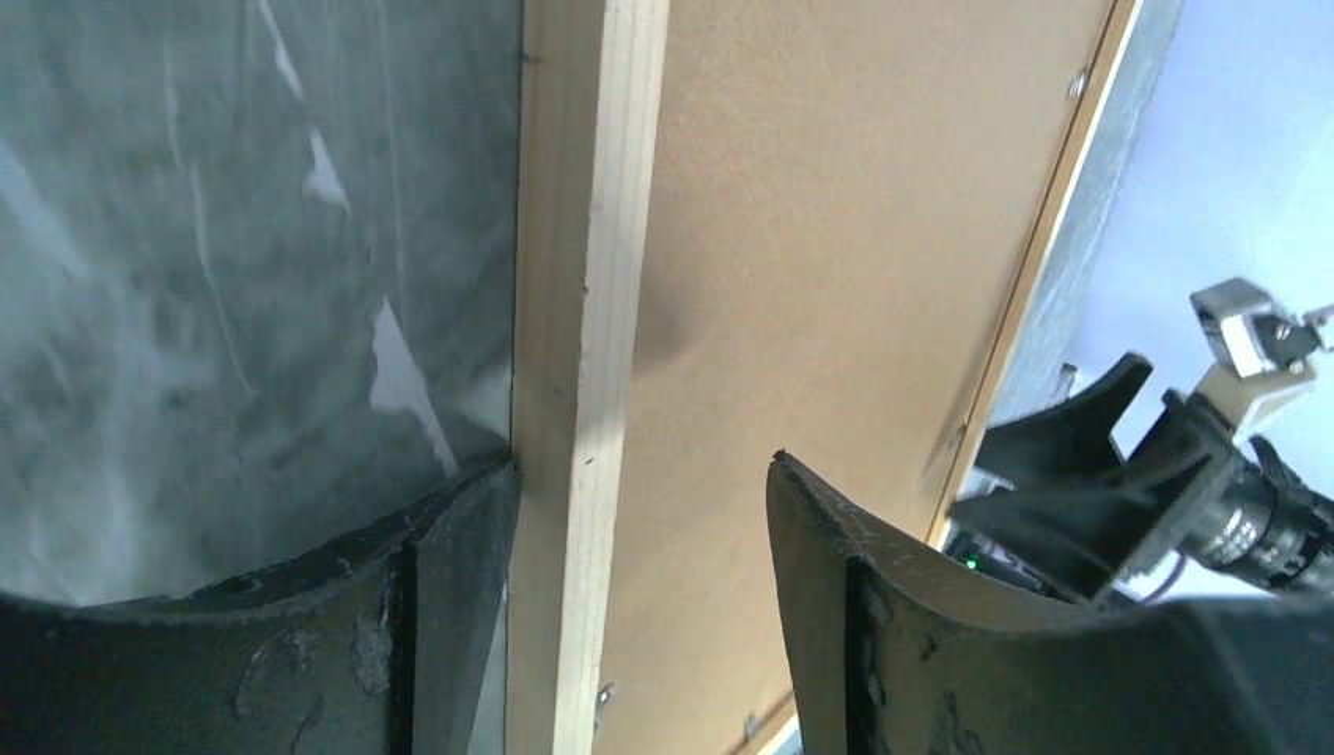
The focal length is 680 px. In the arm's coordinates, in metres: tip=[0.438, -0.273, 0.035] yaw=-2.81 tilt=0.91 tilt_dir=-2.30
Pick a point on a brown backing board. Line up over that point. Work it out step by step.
Brown backing board: at (864, 125)
Spot straight below the gripper: (626, 455)
Offset right in the picture ≈ 0.109 m
Offset up in the picture ≈ 0.059 m
Picture right, in the arm's axes = (cos(yaw), sin(yaw)) = (cos(-2.81), sin(-2.81)) = (-0.946, -0.326)
Picture up, in the arm's axes = (-sin(yaw), cos(yaw)) = (0.326, -0.946)
Move = offset right × picture right + offset up × picture up = 0.109 × (-0.946, -0.326) + 0.059 × (0.326, -0.946) = (-0.084, -0.091) m
Goal = tip + move = (0.438, -0.273) + (-0.084, -0.091) = (0.354, -0.364) m
Distance to move = √((-0.084)² + (-0.091)²) = 0.124 m
Lined up before moving (within 0.02 m)? 0.124 ≥ 0.02, so no
